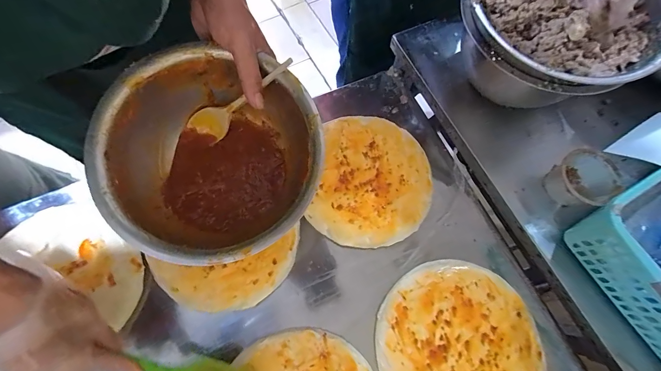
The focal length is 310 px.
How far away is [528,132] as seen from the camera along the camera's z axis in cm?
46.9

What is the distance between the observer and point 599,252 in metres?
0.348

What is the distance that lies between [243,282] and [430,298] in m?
0.243

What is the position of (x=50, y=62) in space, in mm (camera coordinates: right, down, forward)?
(-212, -93, 232)

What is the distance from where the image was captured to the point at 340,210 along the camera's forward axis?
432 mm

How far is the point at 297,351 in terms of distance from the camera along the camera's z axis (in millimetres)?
379

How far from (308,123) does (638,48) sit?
1.336ft

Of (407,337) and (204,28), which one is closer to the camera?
(204,28)

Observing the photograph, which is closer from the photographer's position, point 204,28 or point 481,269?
point 204,28

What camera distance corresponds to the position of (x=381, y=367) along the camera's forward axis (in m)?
0.378

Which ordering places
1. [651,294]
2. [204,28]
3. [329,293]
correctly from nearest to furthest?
[204,28] < [651,294] < [329,293]

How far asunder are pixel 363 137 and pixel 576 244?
12.03 inches

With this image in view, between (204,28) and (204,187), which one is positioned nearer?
(204,28)

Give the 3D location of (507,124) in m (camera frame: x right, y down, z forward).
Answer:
(0.279, -0.097, 0.484)

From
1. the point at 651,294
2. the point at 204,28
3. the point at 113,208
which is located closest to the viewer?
the point at 113,208

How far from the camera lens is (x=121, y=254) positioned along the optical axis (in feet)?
1.311

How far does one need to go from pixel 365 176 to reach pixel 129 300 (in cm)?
35.0

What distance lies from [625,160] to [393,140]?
0.912ft

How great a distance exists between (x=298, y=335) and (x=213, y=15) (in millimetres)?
363

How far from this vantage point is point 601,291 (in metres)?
0.376

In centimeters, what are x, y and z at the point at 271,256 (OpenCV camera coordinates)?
(-7.9, 9.4, 40.8)

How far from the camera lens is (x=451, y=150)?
485 millimetres

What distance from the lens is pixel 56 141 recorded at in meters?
0.436
